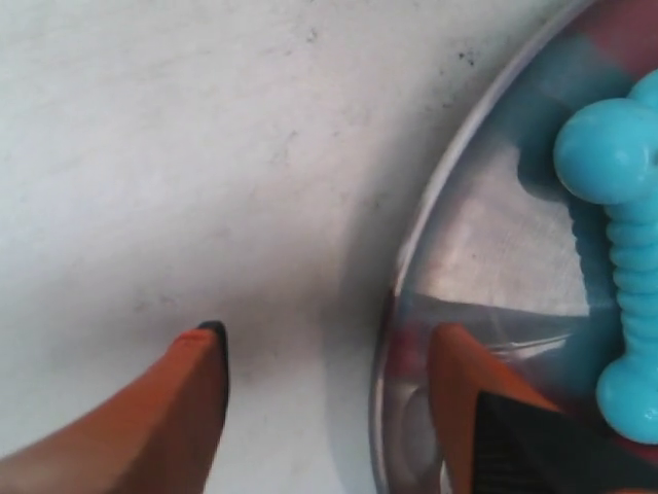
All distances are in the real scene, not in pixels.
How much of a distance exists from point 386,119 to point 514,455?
0.301 ft

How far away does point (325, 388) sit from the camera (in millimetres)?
153

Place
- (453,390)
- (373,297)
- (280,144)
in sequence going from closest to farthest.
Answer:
1. (453,390)
2. (280,144)
3. (373,297)

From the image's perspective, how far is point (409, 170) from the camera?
0.481 ft

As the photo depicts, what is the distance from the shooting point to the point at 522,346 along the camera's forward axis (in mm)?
177

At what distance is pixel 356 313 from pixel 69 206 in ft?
0.27

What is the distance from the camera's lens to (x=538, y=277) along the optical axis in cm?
17.3

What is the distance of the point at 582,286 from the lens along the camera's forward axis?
0.18 meters

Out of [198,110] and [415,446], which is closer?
[198,110]

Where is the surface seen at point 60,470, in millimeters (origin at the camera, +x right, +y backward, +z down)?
(-32, -62, 30)

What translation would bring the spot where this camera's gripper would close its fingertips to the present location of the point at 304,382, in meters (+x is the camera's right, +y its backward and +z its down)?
(-0.008, -0.030, 0.015)

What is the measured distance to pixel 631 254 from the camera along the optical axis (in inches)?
6.65

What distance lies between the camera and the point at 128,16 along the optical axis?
0.11 metres

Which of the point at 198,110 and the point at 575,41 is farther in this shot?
the point at 575,41

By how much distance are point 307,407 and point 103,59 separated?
108mm

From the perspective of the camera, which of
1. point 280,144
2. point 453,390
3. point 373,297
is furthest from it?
point 373,297

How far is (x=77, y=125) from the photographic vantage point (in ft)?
0.36

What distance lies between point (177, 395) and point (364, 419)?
9.2cm

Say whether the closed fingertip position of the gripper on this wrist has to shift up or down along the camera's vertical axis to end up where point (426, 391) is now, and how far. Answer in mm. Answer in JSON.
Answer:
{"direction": "down", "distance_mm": 21}

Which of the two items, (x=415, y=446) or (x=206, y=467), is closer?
(x=206, y=467)

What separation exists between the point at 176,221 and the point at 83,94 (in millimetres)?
34

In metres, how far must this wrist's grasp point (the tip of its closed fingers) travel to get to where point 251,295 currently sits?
0.03

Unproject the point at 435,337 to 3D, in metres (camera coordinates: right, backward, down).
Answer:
(0.024, -0.114, 0.025)

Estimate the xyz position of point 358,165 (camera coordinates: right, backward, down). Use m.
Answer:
(0.009, -0.140, -0.016)

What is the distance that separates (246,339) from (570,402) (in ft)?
0.41

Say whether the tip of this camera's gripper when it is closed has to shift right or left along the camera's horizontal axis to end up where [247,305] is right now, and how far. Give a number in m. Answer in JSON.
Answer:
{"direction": "left", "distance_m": 0.023}

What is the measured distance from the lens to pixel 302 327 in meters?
0.14
